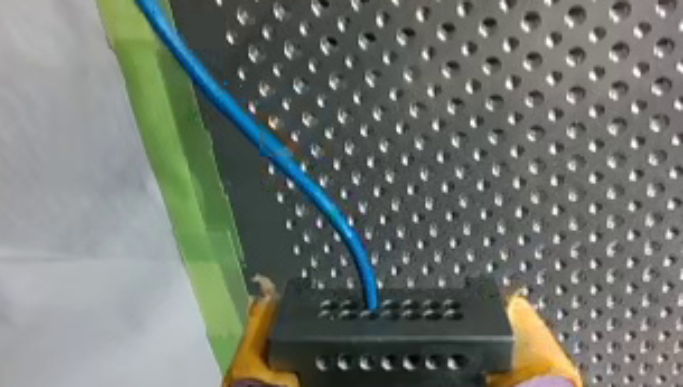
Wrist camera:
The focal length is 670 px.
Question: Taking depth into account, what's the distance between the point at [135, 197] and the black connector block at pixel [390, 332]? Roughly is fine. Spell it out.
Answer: fourteen inches

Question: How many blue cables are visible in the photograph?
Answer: There is one blue cable.

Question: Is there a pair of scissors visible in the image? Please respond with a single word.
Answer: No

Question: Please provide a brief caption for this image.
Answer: Blue cable inserted into a black connector block

